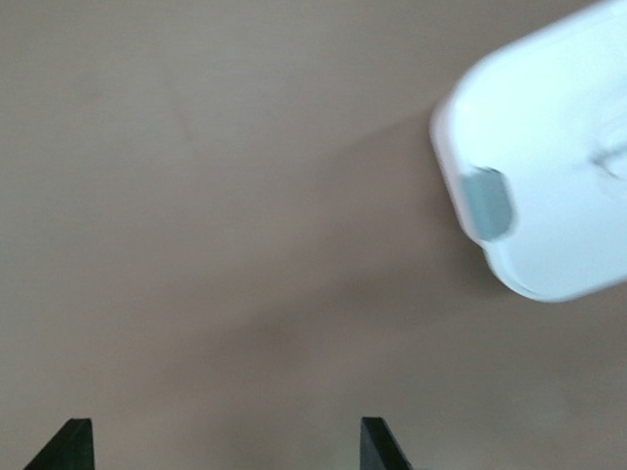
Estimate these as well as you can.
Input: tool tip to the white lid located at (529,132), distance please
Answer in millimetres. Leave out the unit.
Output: 383
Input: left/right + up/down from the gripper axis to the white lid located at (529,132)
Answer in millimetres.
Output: 251 right, 152 up
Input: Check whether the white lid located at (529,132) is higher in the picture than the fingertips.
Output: yes
